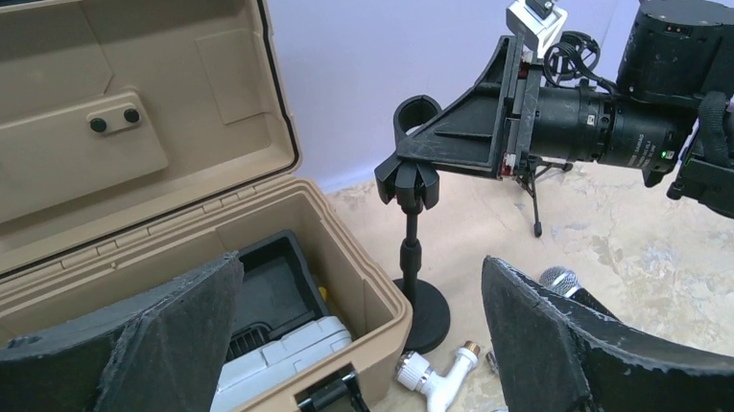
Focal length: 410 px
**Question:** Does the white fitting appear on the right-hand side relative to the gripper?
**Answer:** yep

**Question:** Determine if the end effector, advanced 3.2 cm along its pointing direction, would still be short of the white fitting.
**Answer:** yep

